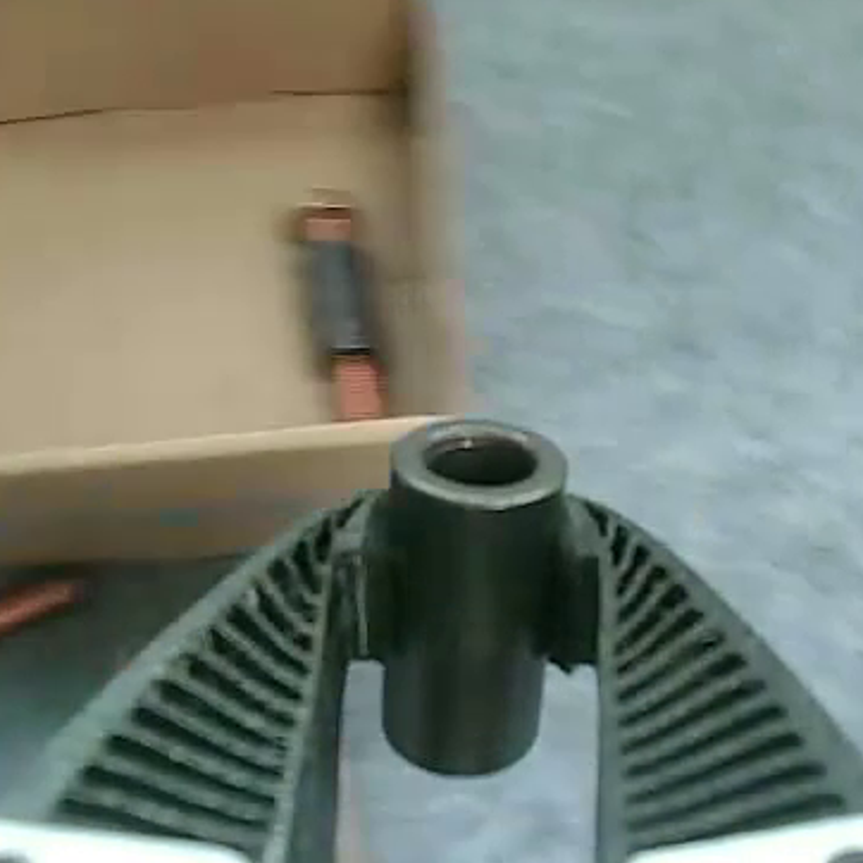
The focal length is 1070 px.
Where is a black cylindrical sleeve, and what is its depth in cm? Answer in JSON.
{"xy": [468, 594], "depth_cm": 11.0}
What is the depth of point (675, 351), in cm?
27.9
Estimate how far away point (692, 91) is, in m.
0.33
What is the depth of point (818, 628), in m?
0.24
